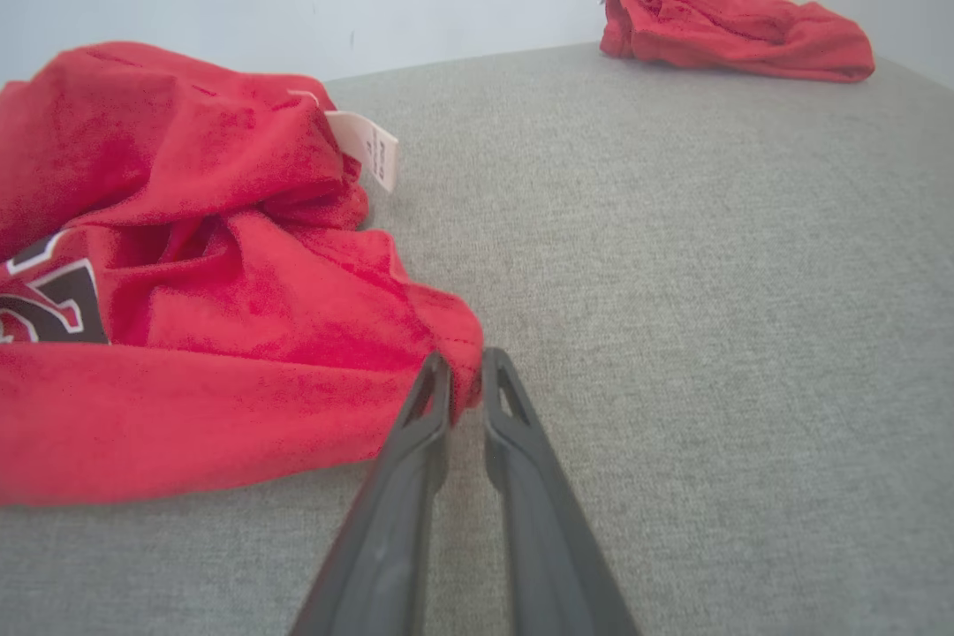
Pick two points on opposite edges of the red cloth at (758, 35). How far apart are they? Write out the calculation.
Actual size ≈ 16.2 cm
Opposite edges: (608, 23), (869, 45)
Apparent size = √((869 - 608)² + (45 - 23)²) = 262 px
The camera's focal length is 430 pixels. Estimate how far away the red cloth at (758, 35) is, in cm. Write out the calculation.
Depth = focal length · actual size / apparent size = 430 · 16.2 / 262 = 26.6 cm
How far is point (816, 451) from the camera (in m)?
0.116
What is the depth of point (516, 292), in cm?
16.2
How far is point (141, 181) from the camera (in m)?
0.162
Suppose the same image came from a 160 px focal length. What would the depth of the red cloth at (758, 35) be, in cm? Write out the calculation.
Depth = focal length · actual size / apparent size = 160 · 16.2 / 262 = 9.9 cm
